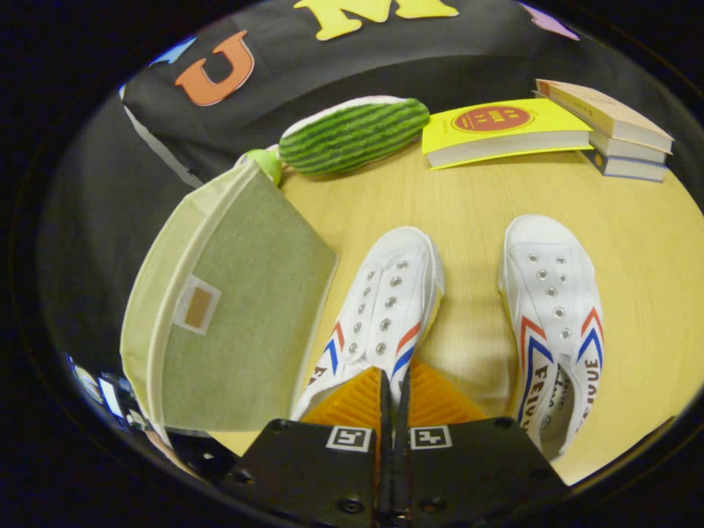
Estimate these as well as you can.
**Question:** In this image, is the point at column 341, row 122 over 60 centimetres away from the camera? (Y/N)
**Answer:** N

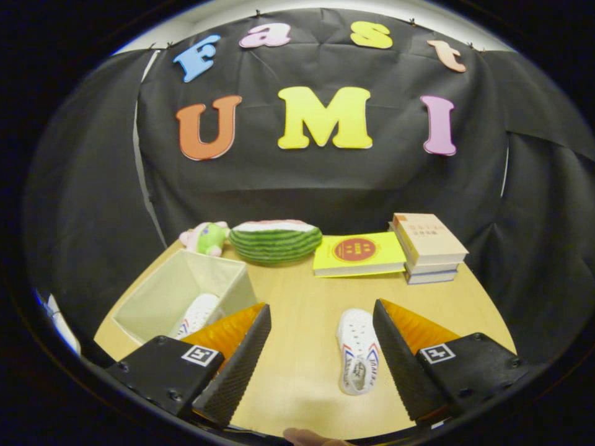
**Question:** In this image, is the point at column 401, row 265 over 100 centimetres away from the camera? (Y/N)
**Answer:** N

